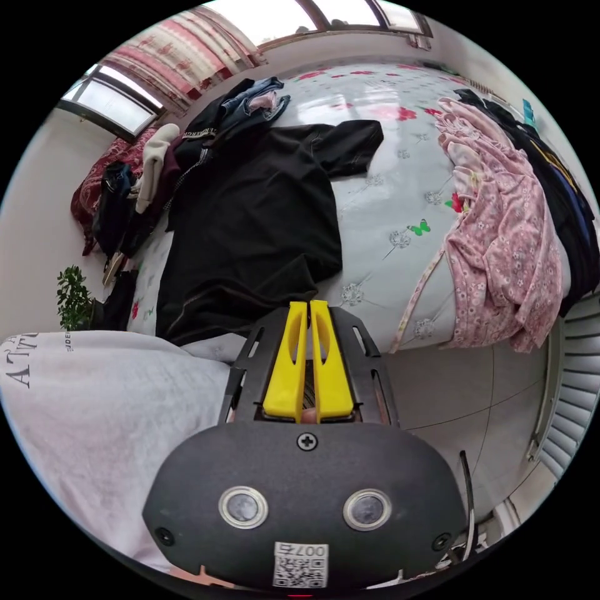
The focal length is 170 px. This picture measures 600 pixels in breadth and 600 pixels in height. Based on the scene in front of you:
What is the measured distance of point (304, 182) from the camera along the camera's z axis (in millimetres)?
301

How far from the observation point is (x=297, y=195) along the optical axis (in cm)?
31.2

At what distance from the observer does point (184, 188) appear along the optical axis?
1.718 feet

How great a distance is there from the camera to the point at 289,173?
31.4cm

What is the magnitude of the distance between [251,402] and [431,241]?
1.028 feet

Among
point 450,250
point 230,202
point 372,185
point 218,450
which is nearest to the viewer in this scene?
point 218,450

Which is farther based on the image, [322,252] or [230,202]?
[230,202]

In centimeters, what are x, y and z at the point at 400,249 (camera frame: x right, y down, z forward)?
(15.7, -9.0, 24.0)

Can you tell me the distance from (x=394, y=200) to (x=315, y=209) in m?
0.15

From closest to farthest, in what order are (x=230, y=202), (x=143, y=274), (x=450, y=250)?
(x=450, y=250) < (x=230, y=202) < (x=143, y=274)

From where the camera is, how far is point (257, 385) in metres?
0.07

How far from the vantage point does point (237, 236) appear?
34.6 centimetres

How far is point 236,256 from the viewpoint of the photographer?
332 mm

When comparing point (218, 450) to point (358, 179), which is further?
point (358, 179)

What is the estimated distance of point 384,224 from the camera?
256 millimetres

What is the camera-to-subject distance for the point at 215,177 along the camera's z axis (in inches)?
18.59

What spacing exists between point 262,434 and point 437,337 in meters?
0.28

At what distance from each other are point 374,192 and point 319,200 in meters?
0.11

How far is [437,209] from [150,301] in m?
0.86

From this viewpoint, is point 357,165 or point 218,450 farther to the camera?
point 357,165

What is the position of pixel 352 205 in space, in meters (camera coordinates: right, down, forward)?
(0.096, -0.185, 0.281)

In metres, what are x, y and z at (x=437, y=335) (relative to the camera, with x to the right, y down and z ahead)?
(0.211, 0.043, 0.218)

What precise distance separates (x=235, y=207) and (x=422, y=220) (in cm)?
39.8
